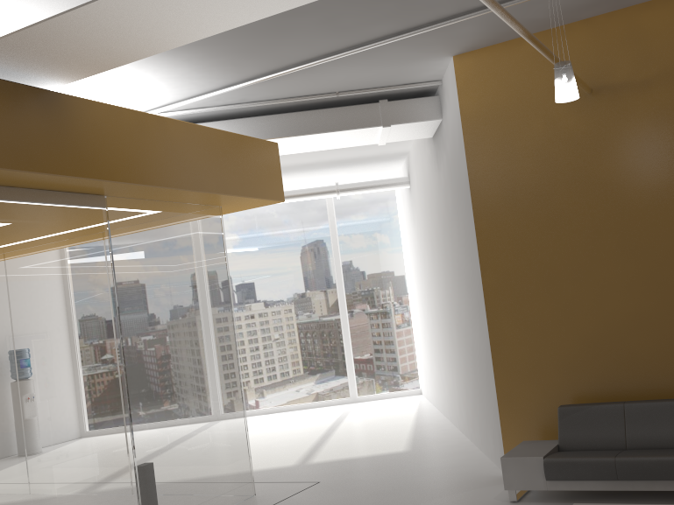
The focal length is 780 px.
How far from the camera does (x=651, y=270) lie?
737cm

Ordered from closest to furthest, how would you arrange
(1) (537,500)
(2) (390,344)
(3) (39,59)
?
(3) (39,59)
(1) (537,500)
(2) (390,344)

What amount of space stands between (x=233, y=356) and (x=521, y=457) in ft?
11.1

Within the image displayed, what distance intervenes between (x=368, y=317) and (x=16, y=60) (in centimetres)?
1120

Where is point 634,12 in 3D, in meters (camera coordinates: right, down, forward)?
(2.85, -2.30, 7.48)

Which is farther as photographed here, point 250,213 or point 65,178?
point 250,213

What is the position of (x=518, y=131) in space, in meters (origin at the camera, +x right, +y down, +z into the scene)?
(1.87, -1.24, 8.03)

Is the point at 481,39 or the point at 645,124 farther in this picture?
the point at 481,39

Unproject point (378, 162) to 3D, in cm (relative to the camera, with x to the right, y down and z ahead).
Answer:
(74, -161, 1398)

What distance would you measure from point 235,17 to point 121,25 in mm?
767

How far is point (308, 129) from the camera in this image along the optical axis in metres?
9.51

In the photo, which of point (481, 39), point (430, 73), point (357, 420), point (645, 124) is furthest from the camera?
point (357, 420)

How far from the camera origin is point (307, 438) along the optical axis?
1224 centimetres

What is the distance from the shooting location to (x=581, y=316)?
7.69 meters

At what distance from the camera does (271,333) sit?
16197 millimetres

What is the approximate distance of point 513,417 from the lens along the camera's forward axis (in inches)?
316

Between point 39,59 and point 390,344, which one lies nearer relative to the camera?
point 39,59

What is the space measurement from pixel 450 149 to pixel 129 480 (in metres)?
5.10

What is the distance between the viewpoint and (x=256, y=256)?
53.5 feet

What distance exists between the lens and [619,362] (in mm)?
7505

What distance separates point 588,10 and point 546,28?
493mm

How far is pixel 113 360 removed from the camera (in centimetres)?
716

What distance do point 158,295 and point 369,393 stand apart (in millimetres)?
9043
